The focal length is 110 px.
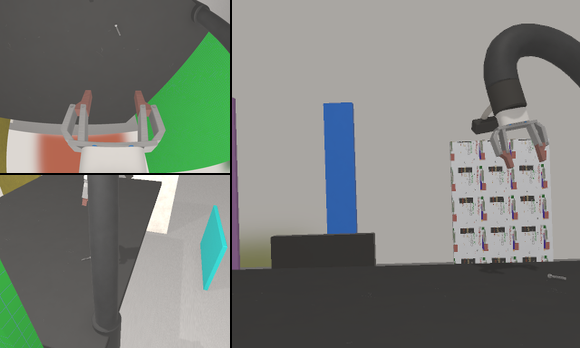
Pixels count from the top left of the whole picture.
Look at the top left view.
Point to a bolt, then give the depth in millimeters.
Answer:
(117, 29), 308 millimeters

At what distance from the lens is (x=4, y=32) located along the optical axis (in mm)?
211

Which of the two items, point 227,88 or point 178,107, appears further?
point 178,107

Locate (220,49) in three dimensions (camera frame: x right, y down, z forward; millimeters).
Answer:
(531, -183, 376)

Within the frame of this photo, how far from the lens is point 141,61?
17.31 inches

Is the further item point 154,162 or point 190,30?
point 154,162

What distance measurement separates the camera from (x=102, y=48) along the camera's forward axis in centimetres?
36.3

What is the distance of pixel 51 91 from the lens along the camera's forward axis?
0.493 meters

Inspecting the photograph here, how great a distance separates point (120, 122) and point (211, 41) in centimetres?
95.0

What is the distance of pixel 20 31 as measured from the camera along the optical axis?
0.233m

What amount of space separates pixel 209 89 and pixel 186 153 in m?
0.402

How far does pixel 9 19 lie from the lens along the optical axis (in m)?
0.188

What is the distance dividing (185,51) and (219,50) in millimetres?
218

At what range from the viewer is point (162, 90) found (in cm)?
81.3

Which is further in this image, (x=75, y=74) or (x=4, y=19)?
(x=75, y=74)

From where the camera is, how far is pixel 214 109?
41.2 centimetres

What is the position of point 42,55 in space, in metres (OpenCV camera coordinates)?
(-0.246, -0.108, 0.327)

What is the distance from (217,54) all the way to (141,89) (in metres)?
0.467
